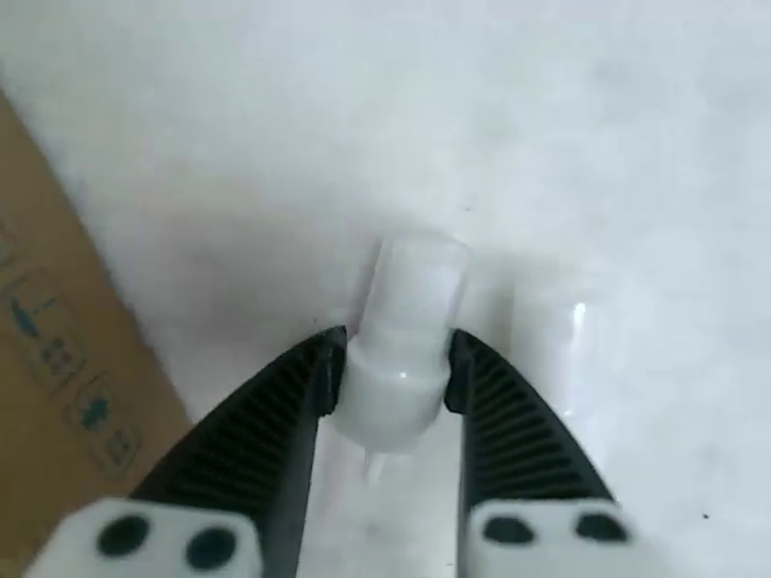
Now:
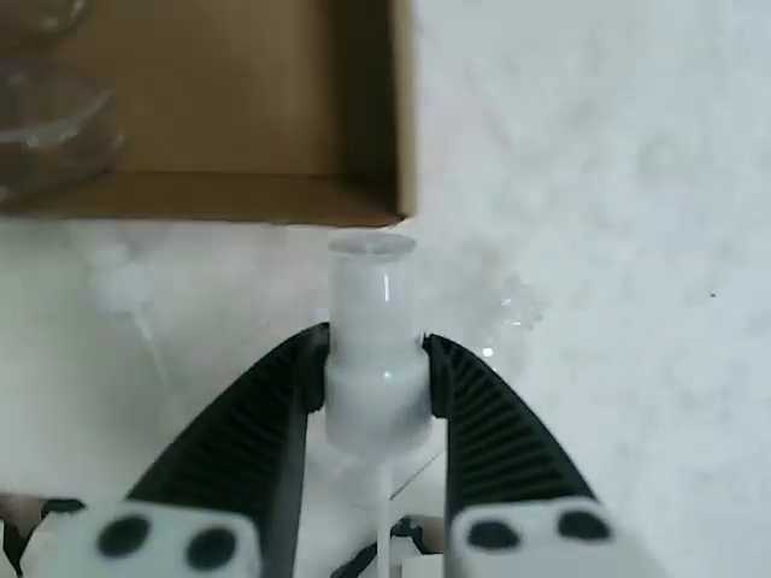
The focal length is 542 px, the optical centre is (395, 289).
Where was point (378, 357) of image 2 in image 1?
moved
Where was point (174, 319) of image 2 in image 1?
out of view
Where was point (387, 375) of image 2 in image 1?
moved
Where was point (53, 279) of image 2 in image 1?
out of view
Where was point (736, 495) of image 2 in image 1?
out of view
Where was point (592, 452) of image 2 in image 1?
out of view
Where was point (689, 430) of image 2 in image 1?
out of view
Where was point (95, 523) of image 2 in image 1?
on the gripper
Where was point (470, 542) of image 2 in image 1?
on the gripper
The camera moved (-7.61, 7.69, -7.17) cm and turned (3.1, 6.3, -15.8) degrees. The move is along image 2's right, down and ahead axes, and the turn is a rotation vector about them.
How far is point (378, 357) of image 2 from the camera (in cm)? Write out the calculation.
Same point in image 1: it moved, so can't triangulate
Depth by eye ~ 11.8 cm
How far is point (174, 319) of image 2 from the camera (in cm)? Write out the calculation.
Same point in image 1: out of view, so can't triangulate
Depth by eye ~ 22.7 cm
